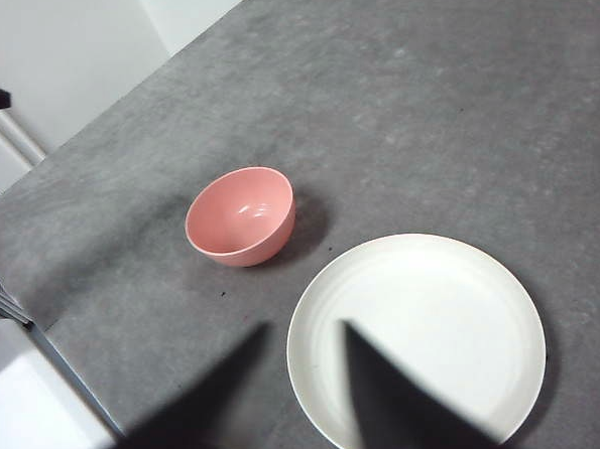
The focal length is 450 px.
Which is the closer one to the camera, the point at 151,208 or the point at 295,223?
the point at 295,223

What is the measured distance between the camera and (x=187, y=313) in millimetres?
481

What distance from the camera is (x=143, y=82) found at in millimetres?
846

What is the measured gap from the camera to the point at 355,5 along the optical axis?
2.584 ft

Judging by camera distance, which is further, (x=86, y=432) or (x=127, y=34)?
(x=127, y=34)

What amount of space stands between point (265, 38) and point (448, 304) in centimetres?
60.7

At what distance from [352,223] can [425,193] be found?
0.274ft

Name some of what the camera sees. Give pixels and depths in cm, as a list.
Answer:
- bowl (241,216): 53.1 cm

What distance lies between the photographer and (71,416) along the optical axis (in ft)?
1.452

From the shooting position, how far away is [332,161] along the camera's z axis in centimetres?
56.1

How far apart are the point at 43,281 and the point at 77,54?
94.0cm

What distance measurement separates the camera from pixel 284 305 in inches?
17.73

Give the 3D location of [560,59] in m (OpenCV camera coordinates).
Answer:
(0.314, -0.200, 0.550)

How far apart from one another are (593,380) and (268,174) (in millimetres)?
348

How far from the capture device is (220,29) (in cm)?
88.6

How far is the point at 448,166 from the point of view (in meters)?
0.498

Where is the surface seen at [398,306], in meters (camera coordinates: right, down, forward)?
(0.088, 0.074, 0.405)
